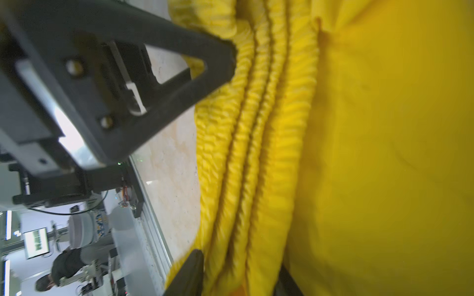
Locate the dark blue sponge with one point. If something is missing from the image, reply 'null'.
null
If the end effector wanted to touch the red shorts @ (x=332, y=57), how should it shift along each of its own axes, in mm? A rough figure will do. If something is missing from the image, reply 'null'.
null
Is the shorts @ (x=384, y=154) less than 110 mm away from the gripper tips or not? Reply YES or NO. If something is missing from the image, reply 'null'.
YES
